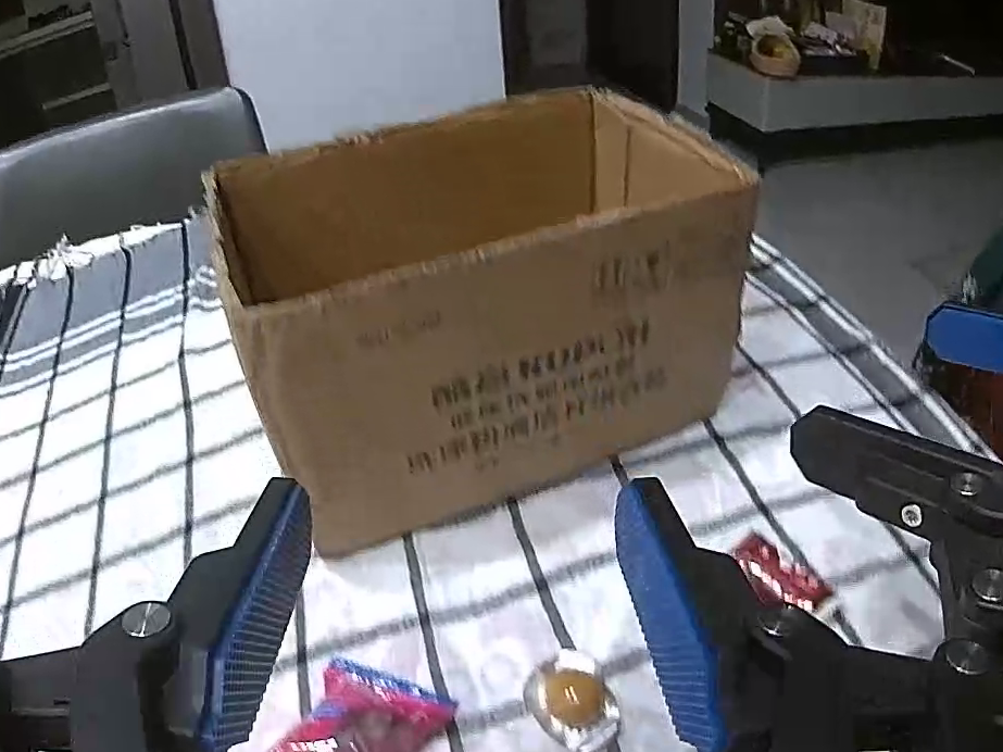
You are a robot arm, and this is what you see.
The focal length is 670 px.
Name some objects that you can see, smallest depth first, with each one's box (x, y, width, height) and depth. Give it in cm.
- round brown candy: [542, 669, 64, 60], 23.3 cm
- cardboard box: [206, 89, 551, 466], 24.8 cm
- red candy packet: [731, 532, 101, 80], 26.0 cm

